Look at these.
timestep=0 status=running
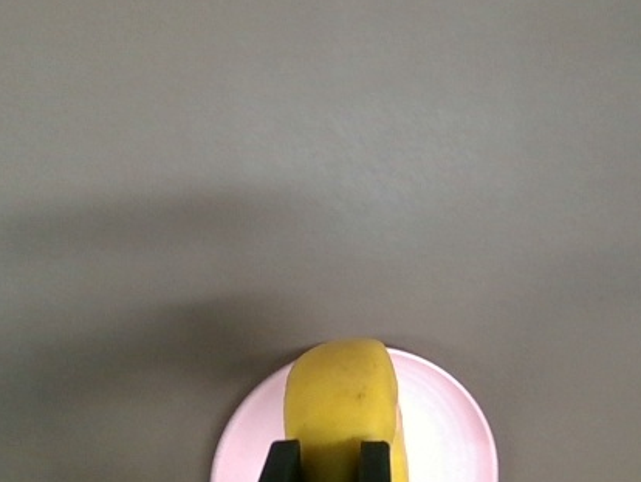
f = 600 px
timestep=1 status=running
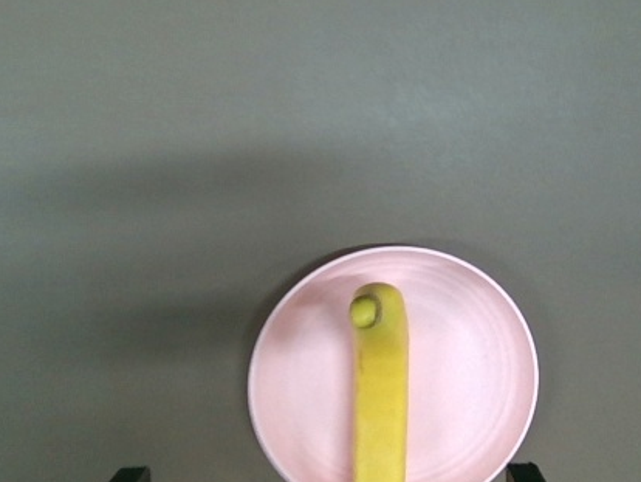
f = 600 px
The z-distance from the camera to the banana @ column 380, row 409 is 36.1 centimetres.
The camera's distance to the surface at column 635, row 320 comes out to 40.7 centimetres.
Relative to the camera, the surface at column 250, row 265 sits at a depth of 40.5 centimetres.
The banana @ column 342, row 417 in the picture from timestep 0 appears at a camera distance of 15.5 centimetres.
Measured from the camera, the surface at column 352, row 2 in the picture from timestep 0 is 39.8 centimetres away.
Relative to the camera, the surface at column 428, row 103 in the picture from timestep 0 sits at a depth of 40.6 centimetres.
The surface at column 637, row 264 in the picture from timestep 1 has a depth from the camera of 40.1 centimetres.
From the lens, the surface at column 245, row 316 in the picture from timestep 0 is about 40.7 centimetres away.
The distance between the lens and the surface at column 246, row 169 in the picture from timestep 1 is 39.5 centimetres.
